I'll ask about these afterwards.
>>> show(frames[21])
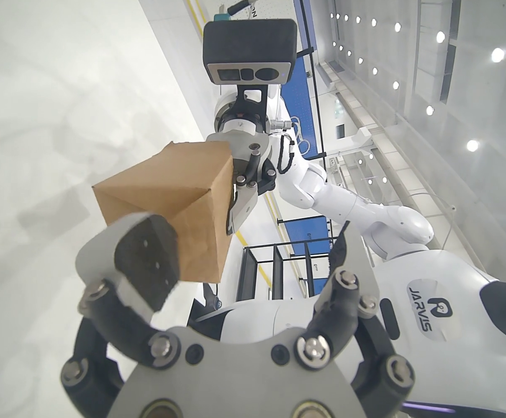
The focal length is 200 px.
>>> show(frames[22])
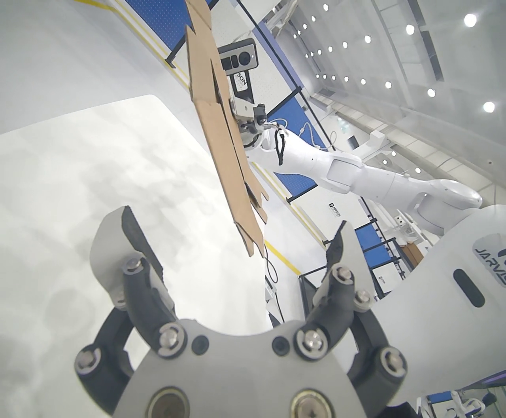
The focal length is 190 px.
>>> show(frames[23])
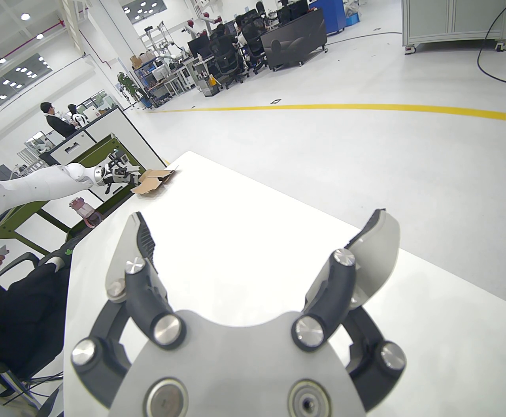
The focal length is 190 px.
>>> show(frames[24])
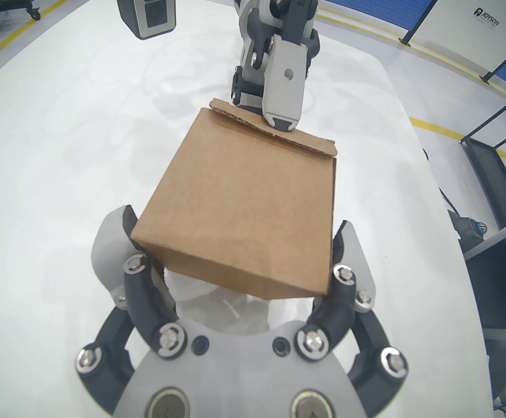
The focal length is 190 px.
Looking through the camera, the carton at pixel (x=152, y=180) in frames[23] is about 0.69 metres away.
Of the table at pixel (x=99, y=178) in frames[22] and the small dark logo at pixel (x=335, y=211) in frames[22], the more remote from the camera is the small dark logo.
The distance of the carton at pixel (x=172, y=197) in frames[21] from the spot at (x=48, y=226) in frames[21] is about 0.22 metres.
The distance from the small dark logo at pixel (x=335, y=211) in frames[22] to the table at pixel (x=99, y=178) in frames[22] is 3.82 metres.
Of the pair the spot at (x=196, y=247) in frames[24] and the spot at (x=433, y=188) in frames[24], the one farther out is the spot at (x=433, y=188) in frames[24].
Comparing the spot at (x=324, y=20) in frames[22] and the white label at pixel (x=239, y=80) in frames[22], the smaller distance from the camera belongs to the white label at pixel (x=239, y=80) in frames[22].
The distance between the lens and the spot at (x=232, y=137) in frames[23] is 2.31 metres.
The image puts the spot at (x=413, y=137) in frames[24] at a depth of 0.29 metres.
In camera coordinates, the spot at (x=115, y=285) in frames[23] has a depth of 0.07 metres.
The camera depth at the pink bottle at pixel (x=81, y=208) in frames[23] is 0.96 metres.
